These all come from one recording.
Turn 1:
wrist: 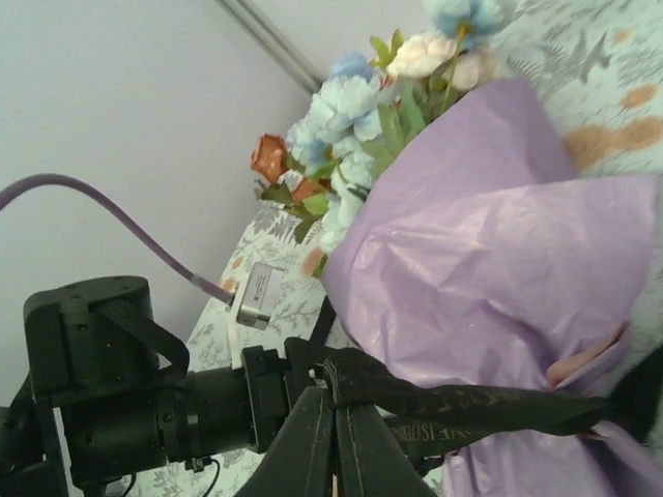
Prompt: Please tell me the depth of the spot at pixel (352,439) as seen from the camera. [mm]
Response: 68 millimeters.

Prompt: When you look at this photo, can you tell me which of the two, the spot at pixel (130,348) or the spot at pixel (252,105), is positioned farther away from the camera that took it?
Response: The spot at pixel (252,105).

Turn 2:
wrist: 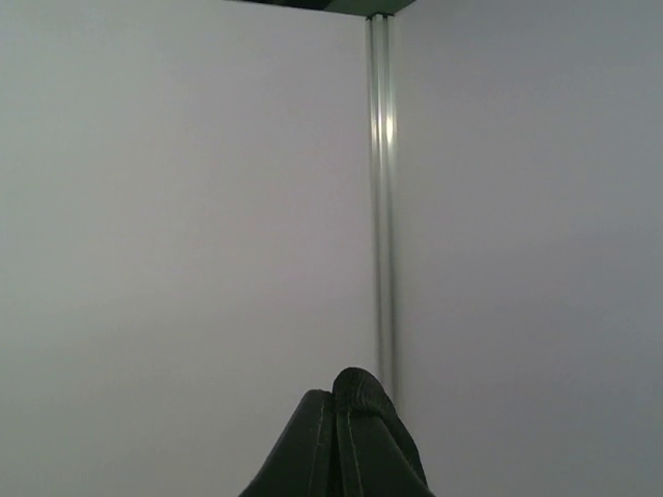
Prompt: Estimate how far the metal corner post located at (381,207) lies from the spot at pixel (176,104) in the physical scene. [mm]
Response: 280 millimeters.

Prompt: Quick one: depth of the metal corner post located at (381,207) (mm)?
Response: 594 millimeters.

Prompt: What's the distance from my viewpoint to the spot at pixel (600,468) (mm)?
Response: 385 millimeters.

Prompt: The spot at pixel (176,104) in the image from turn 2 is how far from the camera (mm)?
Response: 490 millimeters.

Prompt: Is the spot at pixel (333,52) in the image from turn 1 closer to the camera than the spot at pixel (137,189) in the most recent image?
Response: No.

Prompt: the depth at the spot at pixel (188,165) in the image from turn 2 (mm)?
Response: 502 millimeters.

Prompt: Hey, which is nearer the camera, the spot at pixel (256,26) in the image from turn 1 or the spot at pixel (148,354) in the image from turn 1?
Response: The spot at pixel (148,354) in the image from turn 1.

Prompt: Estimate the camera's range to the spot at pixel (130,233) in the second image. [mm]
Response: 487 millimeters.

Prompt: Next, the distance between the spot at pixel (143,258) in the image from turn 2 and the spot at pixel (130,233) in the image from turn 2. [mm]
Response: 31 millimeters.

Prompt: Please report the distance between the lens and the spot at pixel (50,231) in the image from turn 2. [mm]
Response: 460 millimeters.

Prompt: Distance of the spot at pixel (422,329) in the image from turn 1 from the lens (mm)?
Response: 276 millimeters.

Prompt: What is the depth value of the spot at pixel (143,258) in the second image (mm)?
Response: 497 millimeters.

